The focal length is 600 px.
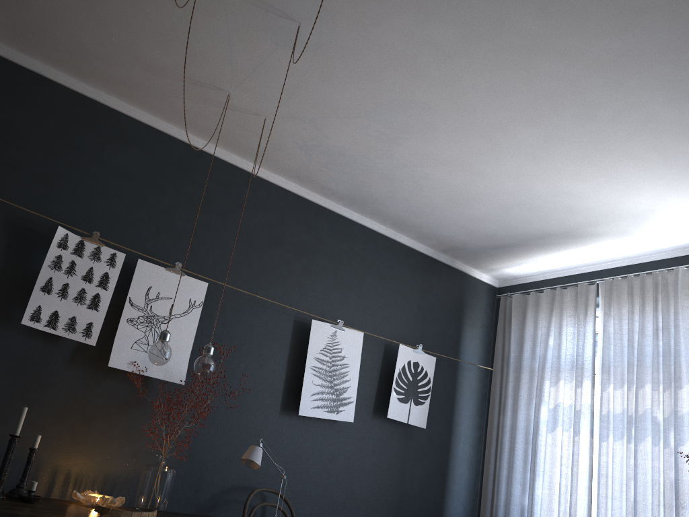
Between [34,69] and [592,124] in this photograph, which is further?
[34,69]

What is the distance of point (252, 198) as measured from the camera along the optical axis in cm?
416

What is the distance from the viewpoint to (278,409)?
13.2 ft

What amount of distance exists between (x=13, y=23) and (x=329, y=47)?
1696 millimetres

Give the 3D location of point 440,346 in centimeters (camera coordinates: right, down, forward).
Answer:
(81, 66, 503)

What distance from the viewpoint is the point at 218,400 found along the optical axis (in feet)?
12.4

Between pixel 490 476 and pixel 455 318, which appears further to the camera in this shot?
pixel 455 318

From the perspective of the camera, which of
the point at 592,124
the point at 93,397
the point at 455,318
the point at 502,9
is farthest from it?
the point at 455,318

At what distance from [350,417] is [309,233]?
4.47 feet

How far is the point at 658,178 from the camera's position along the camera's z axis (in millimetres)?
3491

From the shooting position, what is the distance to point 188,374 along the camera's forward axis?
3682 mm

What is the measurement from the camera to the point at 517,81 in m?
2.89

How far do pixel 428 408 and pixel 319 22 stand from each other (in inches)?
120

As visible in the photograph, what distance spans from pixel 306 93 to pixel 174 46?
0.72 meters

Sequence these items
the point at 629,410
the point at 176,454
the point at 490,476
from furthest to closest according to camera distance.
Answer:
1. the point at 490,476
2. the point at 629,410
3. the point at 176,454

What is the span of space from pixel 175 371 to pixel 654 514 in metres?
3.04

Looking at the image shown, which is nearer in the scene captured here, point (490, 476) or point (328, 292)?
point (328, 292)

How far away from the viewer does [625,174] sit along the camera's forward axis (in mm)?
3508

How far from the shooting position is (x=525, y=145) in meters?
3.40

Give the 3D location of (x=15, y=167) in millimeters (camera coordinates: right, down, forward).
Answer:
(-1816, -551, 3289)

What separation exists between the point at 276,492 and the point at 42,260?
1986 millimetres

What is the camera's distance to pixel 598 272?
479cm

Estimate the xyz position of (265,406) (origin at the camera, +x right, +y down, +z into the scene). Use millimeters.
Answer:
(-525, 922, 3962)
